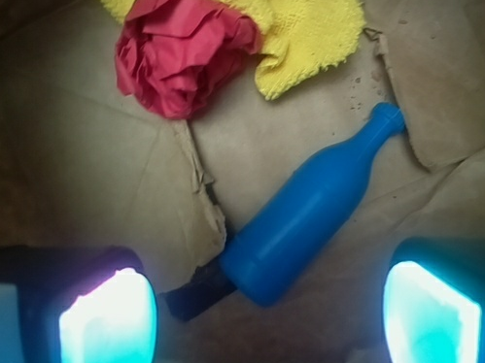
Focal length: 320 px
To get to the blue bottle near (x=306, y=209), what vertical direction in the photo does the red wrinkly ball near (x=179, y=49) need to move in? -> Down.
is the blue bottle near (x=306, y=209) left or right of the red wrinkly ball near (x=179, y=49) in this picture? -> Right.
Quick one: the blue bottle near (x=306, y=209) narrower than 0.7 inches? Yes or no? -> No.
